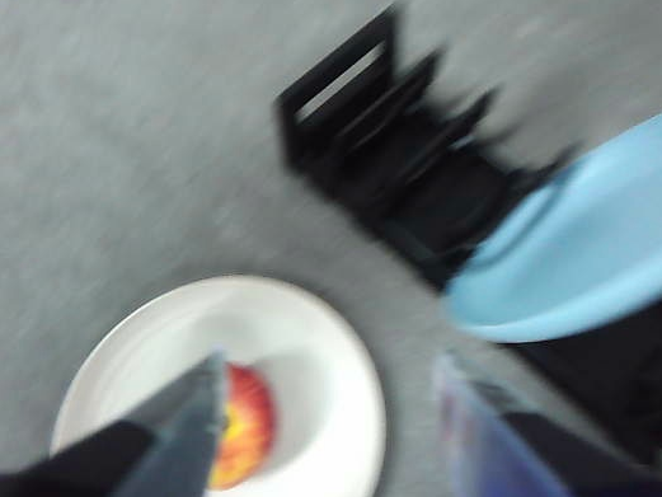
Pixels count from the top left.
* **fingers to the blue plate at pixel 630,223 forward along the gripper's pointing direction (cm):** 14.5
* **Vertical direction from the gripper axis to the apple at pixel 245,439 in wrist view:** down
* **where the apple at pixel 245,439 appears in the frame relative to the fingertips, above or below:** below
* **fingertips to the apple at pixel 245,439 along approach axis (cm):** 15.5
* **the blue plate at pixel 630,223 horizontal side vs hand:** right
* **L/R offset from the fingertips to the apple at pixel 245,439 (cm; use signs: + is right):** -5.0
